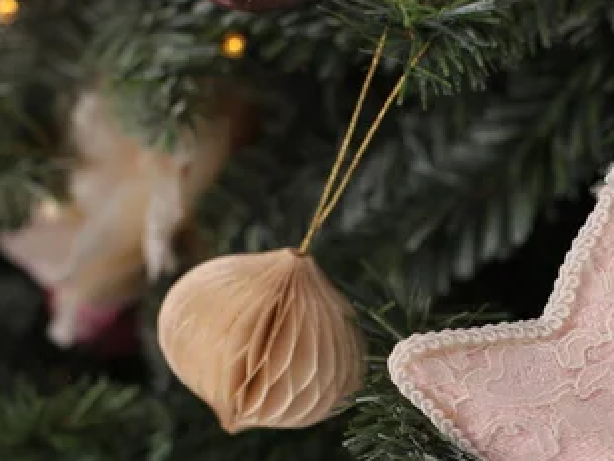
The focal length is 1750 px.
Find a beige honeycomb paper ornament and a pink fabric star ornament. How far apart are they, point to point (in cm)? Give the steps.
Beige honeycomb paper ornament: pixel (275, 318), depth ≈ 46.4 cm
Pink fabric star ornament: pixel (589, 420), depth ≈ 45.0 cm
Offset across the image ≈ 8.7 cm
Depth offset = 46.4 - 45.0 = 1.4 cm
Distance = sqrt(offset across the image^2 + depth offset^2) = sqrt(8.7^2 + 1.4^2) = 8.8 cm
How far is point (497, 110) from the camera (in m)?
0.534
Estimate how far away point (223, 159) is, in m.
0.577
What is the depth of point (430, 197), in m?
0.540
